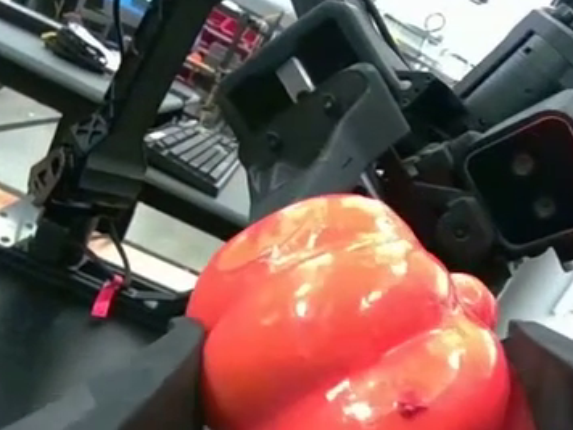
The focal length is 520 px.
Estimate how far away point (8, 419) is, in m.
0.359
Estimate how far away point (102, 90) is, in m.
0.836
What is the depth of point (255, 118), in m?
0.192
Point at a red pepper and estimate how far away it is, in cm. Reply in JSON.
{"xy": [366, 406], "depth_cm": 8.3}
